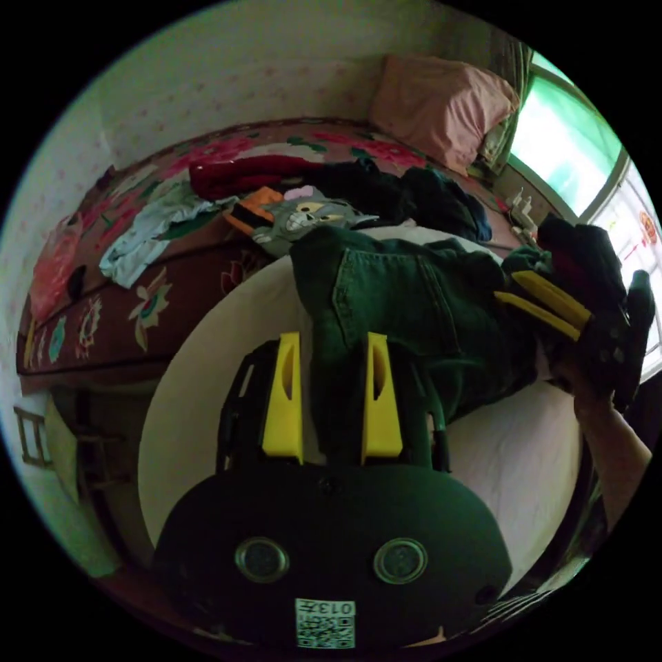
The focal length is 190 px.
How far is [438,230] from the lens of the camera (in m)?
0.46

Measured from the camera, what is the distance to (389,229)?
1.390ft

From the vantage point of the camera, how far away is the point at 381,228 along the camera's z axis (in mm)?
420

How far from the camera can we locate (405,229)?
433 mm

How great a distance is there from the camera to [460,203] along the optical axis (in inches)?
17.64
